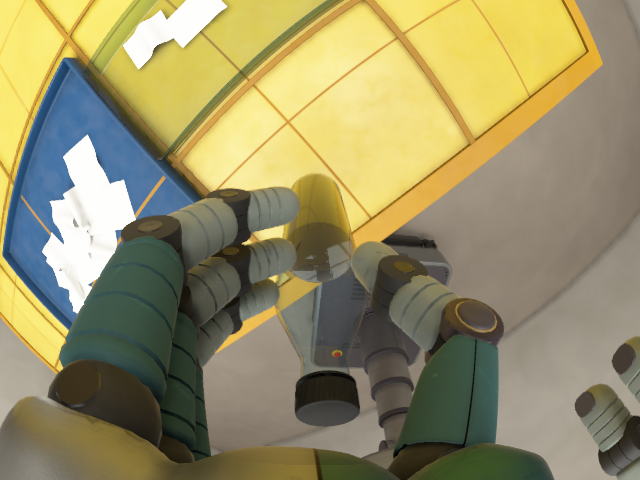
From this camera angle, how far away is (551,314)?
1.46 meters

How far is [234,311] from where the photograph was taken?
0.601ft

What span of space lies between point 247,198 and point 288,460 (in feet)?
0.44

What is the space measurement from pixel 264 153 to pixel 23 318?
109.1 centimetres

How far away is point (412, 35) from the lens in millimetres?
326

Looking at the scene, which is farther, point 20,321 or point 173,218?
point 20,321

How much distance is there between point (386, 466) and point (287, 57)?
2.700ft

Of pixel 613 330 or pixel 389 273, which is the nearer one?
pixel 389 273

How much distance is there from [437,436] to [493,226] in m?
1.48

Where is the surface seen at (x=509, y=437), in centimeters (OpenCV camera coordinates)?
(109.3, 113.9, 112.1)

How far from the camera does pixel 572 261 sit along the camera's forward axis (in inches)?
54.69

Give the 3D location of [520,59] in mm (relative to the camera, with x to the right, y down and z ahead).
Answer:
(332, -299, 326)

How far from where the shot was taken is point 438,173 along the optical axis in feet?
1.36

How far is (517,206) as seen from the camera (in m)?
1.23

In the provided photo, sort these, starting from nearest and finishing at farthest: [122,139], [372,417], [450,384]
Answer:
[450,384]
[122,139]
[372,417]

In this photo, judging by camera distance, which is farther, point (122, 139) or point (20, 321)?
point (20, 321)

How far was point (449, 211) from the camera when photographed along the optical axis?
4.072 ft

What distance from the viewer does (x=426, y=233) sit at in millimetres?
1292

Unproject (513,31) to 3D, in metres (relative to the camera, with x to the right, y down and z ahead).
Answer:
(0.316, -0.341, 0.305)

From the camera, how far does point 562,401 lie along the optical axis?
1028mm

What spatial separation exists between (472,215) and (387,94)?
109.2cm

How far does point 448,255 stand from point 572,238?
942mm

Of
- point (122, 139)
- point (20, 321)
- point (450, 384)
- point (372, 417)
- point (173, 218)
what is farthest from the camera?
point (372, 417)
